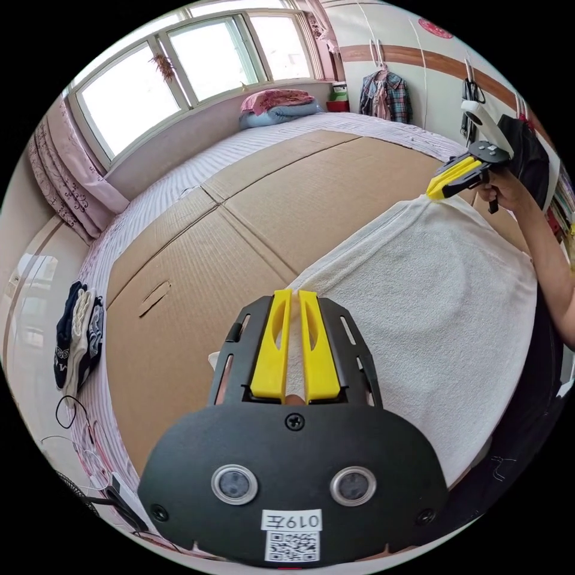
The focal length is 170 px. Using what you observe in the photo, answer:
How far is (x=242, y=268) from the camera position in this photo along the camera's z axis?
388 mm

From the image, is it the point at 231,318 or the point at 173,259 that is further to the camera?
the point at 173,259

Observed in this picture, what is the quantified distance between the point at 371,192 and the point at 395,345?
44.9cm

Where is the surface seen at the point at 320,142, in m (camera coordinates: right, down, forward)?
(0.178, -0.865, 0.737)

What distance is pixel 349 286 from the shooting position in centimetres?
28.9

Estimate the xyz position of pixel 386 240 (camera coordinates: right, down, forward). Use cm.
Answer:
(20.6, -11.0, 31.8)

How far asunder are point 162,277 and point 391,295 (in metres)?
0.625

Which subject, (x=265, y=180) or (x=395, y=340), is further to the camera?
(x=265, y=180)

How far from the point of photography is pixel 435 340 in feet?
0.704

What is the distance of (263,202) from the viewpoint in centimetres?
51.0

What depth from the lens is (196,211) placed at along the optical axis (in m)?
0.605

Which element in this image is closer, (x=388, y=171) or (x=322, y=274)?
(x=322, y=274)

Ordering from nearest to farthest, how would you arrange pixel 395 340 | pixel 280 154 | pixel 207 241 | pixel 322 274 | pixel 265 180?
1. pixel 395 340
2. pixel 322 274
3. pixel 207 241
4. pixel 265 180
5. pixel 280 154

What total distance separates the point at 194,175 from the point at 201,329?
4.257 ft

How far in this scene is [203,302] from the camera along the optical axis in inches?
14.40

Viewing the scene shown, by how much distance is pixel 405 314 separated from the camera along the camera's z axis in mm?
246

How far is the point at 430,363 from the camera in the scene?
0.201 meters

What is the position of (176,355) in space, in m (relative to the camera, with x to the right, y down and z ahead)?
(-0.255, 0.143, 0.313)

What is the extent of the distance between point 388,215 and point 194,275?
20.93 inches

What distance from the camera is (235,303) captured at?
0.344 m

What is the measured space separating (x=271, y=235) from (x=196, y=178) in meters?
1.046

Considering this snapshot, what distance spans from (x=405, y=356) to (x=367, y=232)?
10.65 inches

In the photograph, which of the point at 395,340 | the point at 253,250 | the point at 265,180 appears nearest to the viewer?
the point at 395,340
